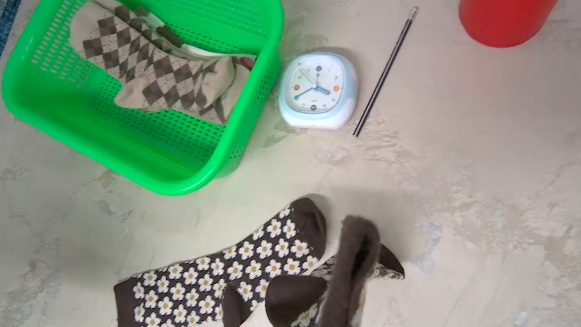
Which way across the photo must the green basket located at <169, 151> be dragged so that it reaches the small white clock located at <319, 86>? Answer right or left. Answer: Right
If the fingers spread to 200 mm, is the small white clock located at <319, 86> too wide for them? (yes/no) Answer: No
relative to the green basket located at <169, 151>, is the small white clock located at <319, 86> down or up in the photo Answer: Up
